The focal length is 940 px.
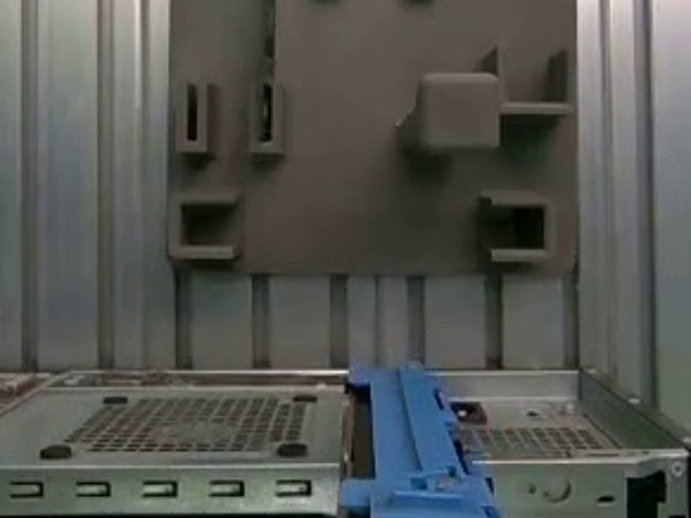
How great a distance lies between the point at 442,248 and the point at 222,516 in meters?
0.201

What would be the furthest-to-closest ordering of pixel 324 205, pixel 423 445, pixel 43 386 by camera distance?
pixel 324 205
pixel 43 386
pixel 423 445

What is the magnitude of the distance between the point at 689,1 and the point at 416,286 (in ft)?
0.674

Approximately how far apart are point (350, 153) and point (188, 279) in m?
0.105

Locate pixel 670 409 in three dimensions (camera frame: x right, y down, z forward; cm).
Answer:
(16.7, 7.7, 48.7)

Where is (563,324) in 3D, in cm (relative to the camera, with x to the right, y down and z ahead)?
(11.2, 3.3, 48.5)

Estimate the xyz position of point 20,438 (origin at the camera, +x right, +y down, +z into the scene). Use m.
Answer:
(-0.120, 0.066, 0.353)

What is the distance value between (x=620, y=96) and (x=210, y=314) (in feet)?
0.785

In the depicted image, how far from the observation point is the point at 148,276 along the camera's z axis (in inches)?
19.06

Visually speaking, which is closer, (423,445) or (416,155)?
(423,445)

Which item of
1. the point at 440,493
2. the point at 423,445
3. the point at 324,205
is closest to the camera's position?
the point at 440,493

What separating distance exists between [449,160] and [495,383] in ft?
0.373

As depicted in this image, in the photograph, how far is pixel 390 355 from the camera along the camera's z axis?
1.589ft

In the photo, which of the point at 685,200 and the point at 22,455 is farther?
the point at 685,200

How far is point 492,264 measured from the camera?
47.6 cm

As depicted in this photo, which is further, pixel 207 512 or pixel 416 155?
pixel 416 155

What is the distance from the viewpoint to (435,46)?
1.529ft

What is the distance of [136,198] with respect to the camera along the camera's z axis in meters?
0.482

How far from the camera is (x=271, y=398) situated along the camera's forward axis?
0.414 metres

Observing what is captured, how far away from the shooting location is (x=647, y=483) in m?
0.320

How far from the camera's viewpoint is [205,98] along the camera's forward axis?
455mm

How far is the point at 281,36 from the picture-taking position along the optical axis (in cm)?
46.5

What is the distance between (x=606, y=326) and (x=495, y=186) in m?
0.093
